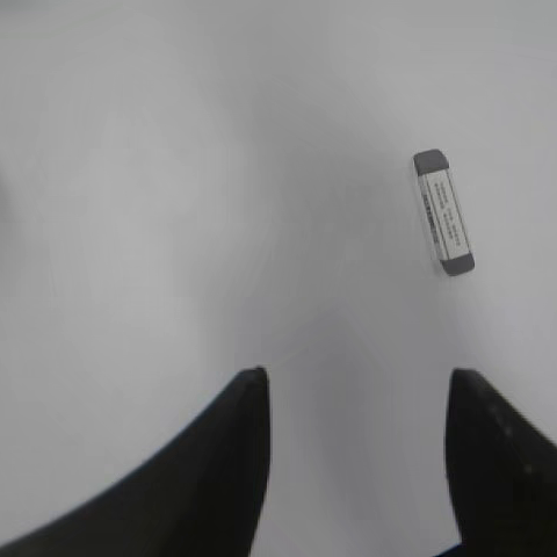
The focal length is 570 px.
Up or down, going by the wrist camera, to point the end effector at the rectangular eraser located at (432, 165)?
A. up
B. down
A. up
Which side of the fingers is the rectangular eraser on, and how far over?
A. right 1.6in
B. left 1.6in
A. right 1.6in
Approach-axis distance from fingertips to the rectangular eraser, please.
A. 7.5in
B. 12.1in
A. 7.5in
